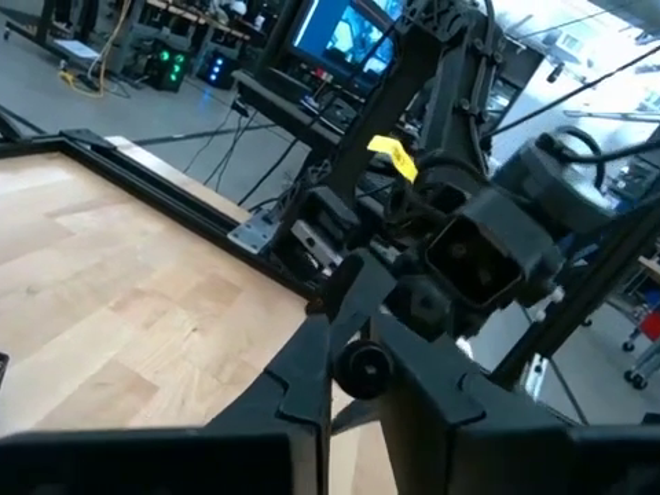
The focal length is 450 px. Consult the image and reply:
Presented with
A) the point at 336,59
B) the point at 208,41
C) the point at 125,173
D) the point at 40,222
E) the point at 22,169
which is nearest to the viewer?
the point at 40,222

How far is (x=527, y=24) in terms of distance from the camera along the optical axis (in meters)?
4.475

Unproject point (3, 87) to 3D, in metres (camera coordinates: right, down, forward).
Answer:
(-2.141, -1.051, 2.792)

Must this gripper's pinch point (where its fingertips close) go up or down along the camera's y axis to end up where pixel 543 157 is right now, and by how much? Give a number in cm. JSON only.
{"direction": "up", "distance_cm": 7.4}

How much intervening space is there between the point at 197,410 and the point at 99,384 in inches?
3.21

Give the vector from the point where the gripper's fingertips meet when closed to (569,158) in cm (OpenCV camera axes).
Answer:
(14.4, -7.5, 17.3)

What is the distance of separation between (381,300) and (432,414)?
180 millimetres

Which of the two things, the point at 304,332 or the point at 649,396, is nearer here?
the point at 304,332

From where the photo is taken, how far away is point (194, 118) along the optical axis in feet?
14.395

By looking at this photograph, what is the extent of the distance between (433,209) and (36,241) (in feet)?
1.306

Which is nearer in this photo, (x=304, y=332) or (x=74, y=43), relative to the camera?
(x=304, y=332)

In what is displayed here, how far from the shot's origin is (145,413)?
34.1 centimetres

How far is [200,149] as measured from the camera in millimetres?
3630

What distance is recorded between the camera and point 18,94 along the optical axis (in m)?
2.812

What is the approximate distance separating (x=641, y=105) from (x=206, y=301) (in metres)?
4.976

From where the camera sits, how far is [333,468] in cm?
39.7

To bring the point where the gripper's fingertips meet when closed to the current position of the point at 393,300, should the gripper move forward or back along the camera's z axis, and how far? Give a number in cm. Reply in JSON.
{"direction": "forward", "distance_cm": 14.2}

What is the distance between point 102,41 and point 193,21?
113.6 centimetres

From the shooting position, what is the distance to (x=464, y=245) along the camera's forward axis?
9.79 inches

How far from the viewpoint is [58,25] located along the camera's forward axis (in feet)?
12.557

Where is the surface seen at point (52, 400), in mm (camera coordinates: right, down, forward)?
(-202, 112, 310)

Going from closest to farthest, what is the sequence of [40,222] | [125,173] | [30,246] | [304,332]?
1. [304,332]
2. [30,246]
3. [40,222]
4. [125,173]

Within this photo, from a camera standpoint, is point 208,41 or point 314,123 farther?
point 208,41

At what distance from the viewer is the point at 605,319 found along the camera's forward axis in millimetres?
5008

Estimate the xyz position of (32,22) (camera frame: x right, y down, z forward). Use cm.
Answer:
(-277.2, -209.4, 398.4)

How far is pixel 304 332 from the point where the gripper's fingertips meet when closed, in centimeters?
1.9

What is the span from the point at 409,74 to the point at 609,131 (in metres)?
4.728
